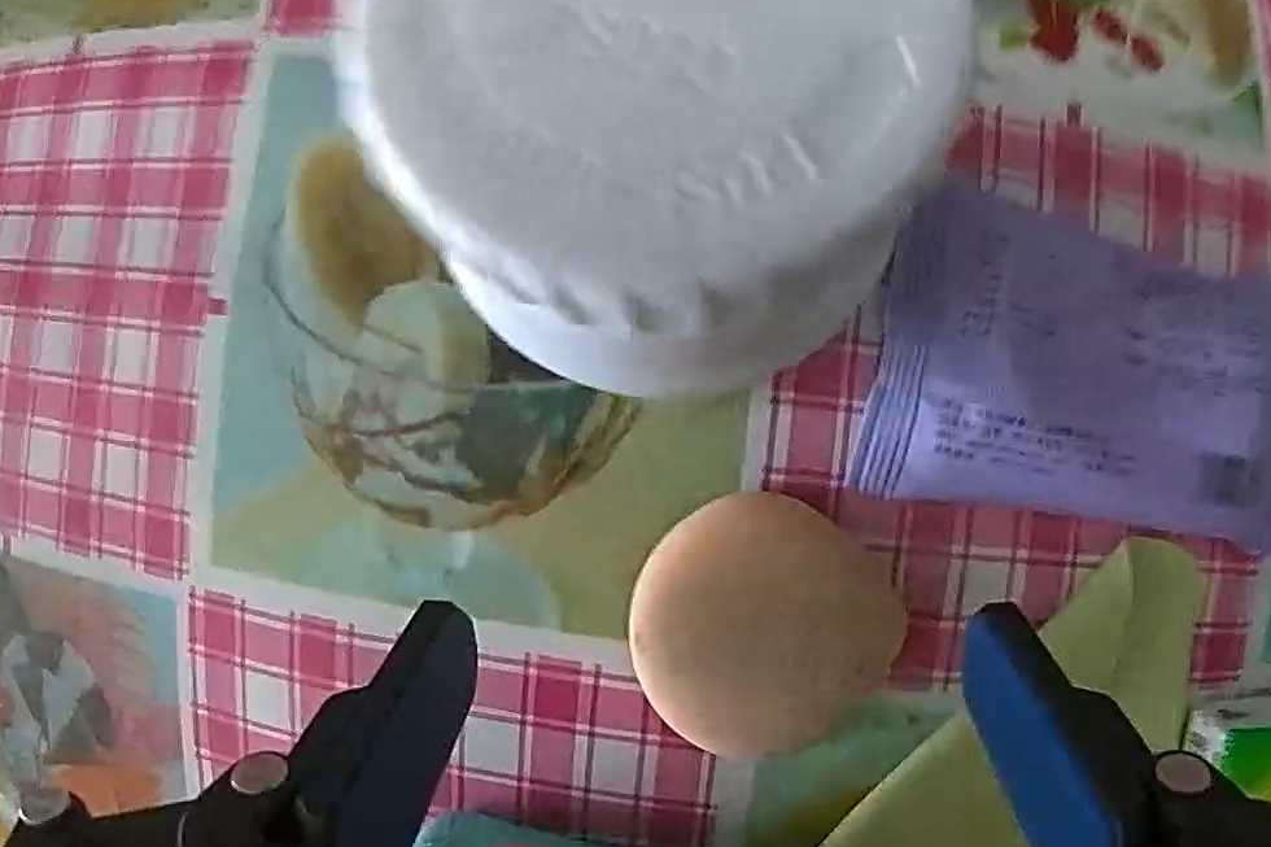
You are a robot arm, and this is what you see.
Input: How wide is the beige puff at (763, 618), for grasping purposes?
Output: 4.8cm
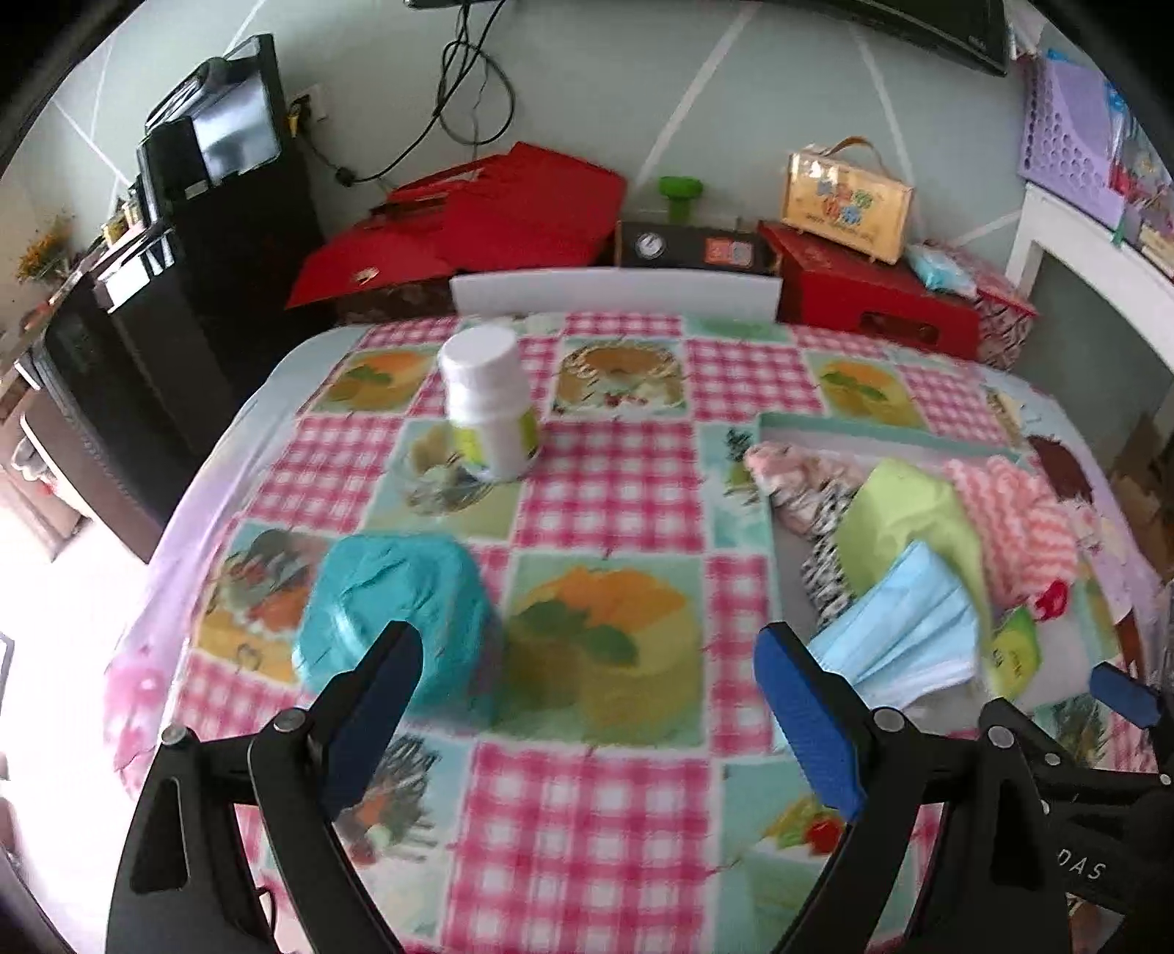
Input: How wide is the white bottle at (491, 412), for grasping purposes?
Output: 5.6cm
